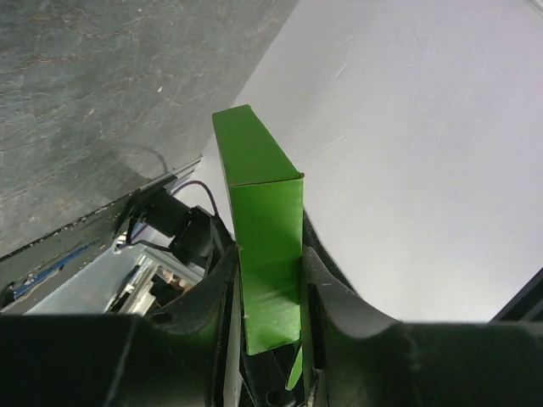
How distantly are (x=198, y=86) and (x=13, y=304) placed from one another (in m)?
0.304

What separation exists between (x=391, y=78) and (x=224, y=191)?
19.26 inches

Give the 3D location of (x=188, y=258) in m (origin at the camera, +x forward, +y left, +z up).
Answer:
(0.530, 0.140, -0.086)

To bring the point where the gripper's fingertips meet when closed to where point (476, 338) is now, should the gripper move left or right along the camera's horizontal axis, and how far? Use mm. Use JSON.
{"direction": "right", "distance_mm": 21}

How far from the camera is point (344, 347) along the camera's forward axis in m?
0.051

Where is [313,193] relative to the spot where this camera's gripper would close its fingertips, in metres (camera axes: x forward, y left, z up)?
(0.702, -0.096, 0.046)

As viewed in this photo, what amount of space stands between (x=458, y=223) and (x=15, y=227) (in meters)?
0.885

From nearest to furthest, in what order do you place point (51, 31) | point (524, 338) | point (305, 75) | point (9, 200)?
point (524, 338), point (51, 31), point (9, 200), point (305, 75)

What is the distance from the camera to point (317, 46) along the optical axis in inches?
29.60

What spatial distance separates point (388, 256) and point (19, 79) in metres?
0.850

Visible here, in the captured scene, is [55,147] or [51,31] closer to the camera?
[51,31]

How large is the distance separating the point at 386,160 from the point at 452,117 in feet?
0.598

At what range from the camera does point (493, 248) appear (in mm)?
851

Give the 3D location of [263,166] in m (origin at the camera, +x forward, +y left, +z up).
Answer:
(0.117, 0.005, 0.013)

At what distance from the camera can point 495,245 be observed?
84.9cm

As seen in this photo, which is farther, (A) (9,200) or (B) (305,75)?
(B) (305,75)

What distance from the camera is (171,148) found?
500 mm

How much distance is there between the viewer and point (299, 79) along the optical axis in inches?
30.42

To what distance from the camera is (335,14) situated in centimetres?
73.3

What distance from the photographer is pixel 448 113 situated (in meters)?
0.786

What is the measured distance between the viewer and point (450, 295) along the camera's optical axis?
0.891 m

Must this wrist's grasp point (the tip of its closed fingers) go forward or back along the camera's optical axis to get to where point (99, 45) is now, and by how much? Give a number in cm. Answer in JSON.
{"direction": "forward", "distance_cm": 3.8}

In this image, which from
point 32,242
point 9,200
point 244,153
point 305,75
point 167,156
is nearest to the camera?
point 244,153

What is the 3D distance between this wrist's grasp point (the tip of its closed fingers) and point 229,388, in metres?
0.069

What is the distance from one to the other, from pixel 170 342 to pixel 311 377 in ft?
0.191

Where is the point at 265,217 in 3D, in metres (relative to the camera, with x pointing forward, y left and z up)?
(0.113, 0.004, -0.004)

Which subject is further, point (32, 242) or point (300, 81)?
point (300, 81)
